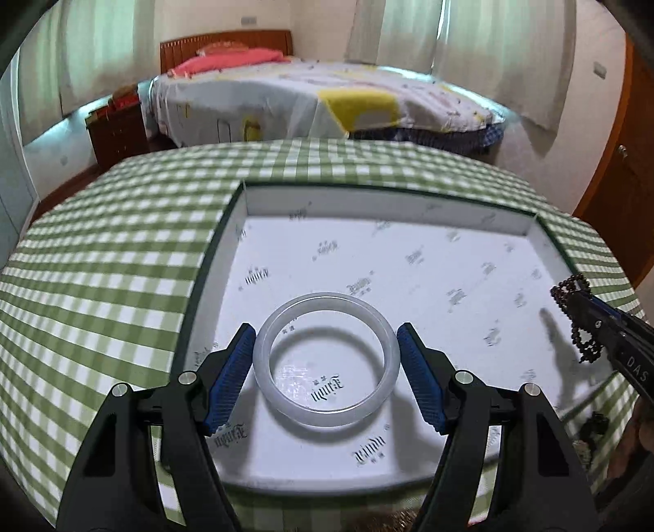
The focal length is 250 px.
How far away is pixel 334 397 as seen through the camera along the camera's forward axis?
12.3 centimetres

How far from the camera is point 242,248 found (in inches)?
7.62

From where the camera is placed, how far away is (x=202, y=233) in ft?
0.675

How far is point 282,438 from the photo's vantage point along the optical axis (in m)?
0.106

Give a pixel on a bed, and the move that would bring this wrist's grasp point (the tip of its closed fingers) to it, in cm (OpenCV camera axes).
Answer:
(327, 93), offset (0.0, -34.5, 25.4)

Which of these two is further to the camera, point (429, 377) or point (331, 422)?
point (331, 422)

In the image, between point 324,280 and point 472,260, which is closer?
point 324,280

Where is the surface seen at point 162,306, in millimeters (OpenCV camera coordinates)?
(-119, 31, 153)

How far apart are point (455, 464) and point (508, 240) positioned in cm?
27.3

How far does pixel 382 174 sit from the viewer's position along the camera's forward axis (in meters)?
0.282

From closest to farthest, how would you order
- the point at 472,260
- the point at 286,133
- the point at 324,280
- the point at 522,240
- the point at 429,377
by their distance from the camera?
the point at 429,377 < the point at 324,280 < the point at 472,260 < the point at 522,240 < the point at 286,133

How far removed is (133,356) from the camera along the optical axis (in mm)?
124

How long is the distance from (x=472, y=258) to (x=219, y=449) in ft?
0.800

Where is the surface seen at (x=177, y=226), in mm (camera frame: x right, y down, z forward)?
(-144, -36, 210)

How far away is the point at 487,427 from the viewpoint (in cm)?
4.7

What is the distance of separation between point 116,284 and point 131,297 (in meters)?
0.027

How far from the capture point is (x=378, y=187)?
21.2 centimetres

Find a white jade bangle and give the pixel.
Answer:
(269, 368)

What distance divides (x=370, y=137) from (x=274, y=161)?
280 mm
